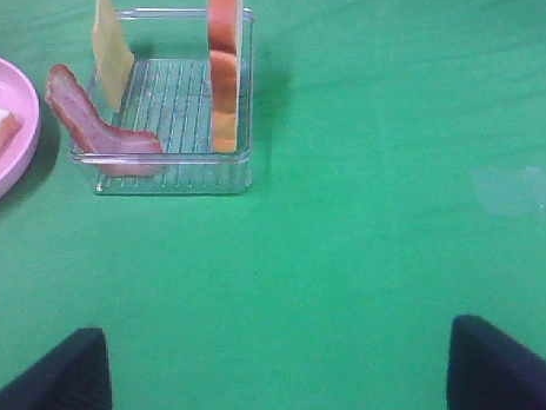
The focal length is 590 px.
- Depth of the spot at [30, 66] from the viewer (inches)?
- It's 22.2 inches away.
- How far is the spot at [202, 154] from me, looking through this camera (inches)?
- About 17.3 inches from the camera.
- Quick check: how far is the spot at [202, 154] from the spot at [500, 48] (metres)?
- Around 0.333 metres, point to point.
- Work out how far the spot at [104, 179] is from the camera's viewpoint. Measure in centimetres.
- The spot at [104, 179] sits about 46.6 centimetres away.
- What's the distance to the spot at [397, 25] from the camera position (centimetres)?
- The camera is 61.0 centimetres from the spot at [397, 25].
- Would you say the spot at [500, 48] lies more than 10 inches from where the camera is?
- Yes.
